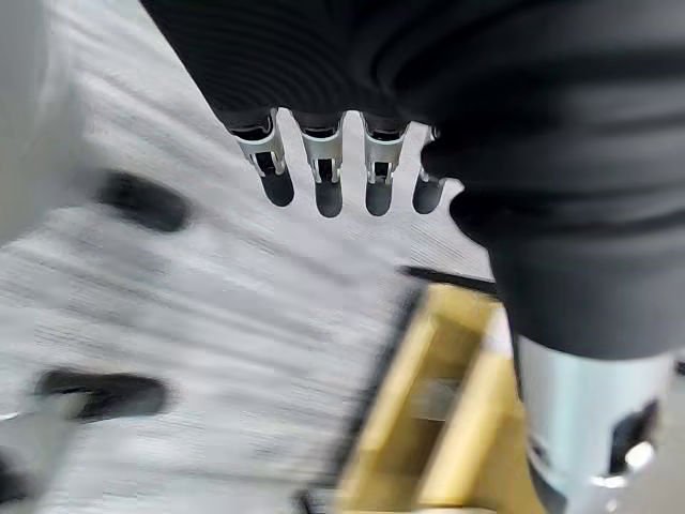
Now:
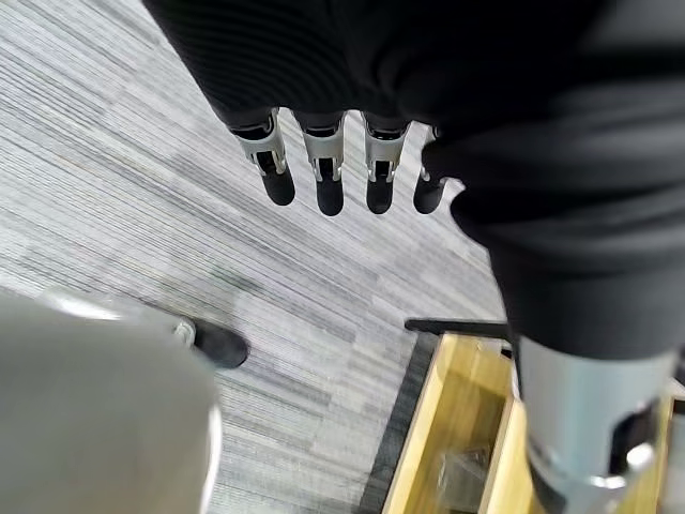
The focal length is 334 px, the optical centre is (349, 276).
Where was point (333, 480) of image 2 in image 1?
[331, 396]
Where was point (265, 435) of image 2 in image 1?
[272, 362]
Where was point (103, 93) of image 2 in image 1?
[76, 18]
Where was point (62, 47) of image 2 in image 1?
out of view
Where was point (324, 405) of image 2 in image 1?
[323, 337]
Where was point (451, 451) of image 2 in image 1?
[432, 375]
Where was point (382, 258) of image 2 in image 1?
hidden
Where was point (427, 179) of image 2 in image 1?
on the gripper
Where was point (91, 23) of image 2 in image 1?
out of view
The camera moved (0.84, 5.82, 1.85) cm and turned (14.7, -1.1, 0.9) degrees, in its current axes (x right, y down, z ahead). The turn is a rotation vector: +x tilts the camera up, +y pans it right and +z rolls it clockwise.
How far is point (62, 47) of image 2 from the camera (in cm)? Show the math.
In image 1: out of view, so can't triangulate
Depth ≈ 48.0 cm
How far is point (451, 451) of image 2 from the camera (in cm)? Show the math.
In image 1: (432, 375)
Lens distortion: small
Corrected for the turn = (432, 375) rotated by (-14.7, 1.1, -0.9) degrees = (452, 478)
Shift in y = 478 - 451 = 27 px
Pixels from centre = 478 - 276 = 202 px
Depth = (focal length · move down - pixels from centre · move ahead) / shift = (334 · 5.82 - 202 · 1.85) / 27 = (1943.88 - 373.7) / 27 = 1570.18 / 27 = 58.2 cm
